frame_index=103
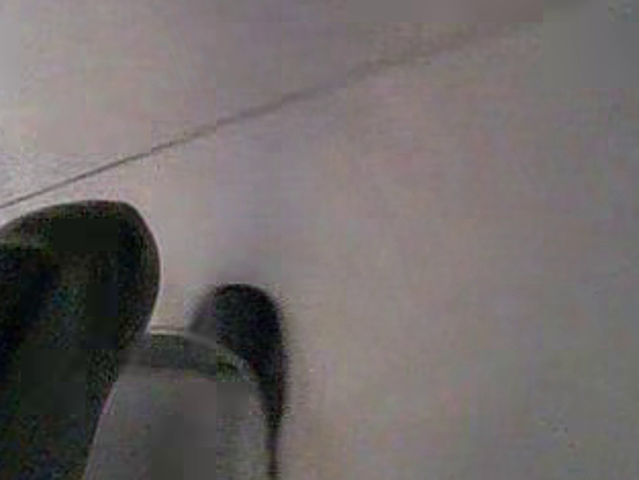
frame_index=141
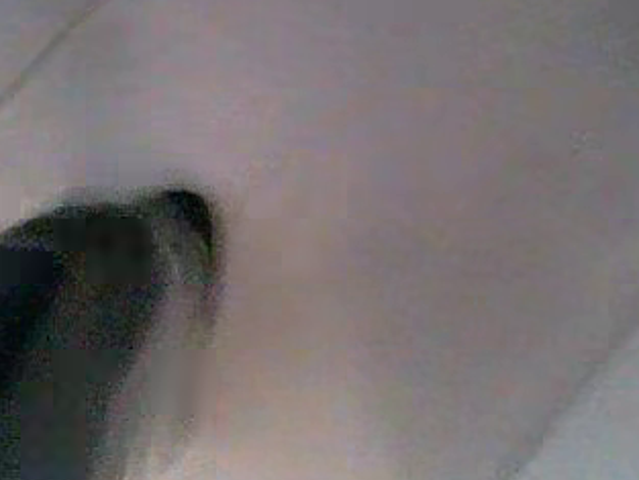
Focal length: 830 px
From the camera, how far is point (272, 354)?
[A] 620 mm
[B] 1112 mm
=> [A] 620 mm
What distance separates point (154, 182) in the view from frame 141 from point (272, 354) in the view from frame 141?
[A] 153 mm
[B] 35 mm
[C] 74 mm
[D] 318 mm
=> [A] 153 mm
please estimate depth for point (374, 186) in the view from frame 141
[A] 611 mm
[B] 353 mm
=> [A] 611 mm
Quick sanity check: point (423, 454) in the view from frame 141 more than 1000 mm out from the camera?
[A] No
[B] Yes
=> [A] No
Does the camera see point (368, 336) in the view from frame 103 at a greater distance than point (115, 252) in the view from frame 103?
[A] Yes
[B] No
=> [A] Yes
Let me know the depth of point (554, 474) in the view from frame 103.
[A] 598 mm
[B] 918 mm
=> [A] 598 mm
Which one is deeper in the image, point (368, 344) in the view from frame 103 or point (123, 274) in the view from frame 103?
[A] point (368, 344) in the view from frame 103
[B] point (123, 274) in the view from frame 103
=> [A] point (368, 344) in the view from frame 103
